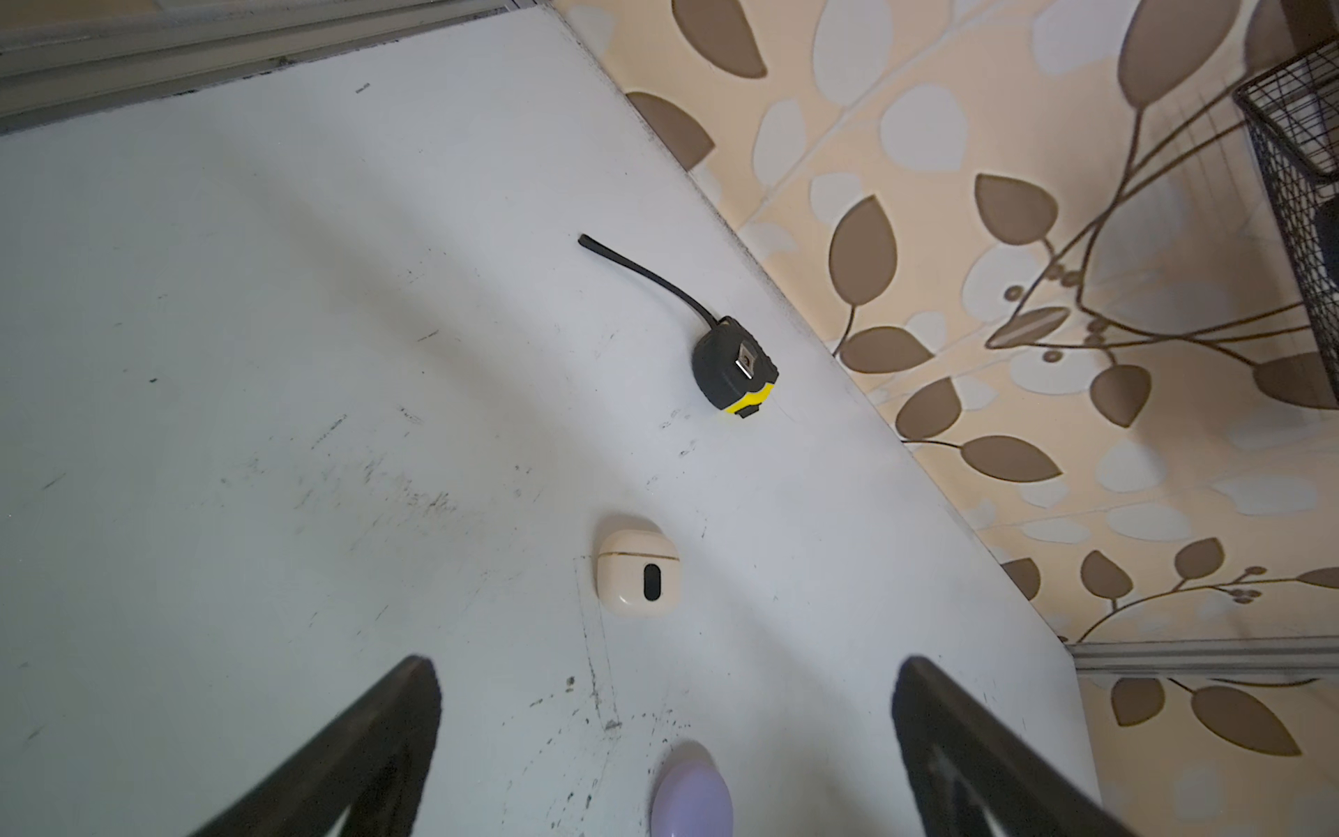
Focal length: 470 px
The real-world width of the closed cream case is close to 5.1 centimetres.
